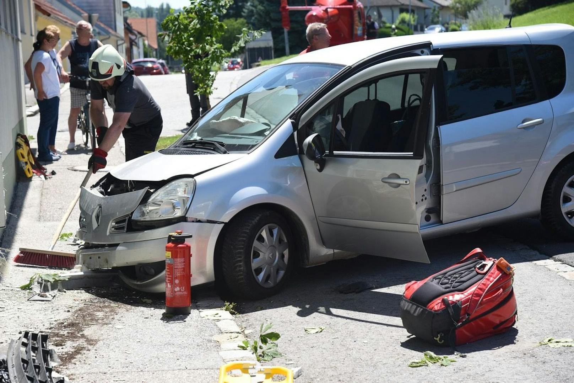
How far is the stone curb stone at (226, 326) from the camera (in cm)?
506.2
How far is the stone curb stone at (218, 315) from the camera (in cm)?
531.2
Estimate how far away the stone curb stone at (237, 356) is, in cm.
449.2
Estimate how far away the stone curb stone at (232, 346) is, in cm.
466.4
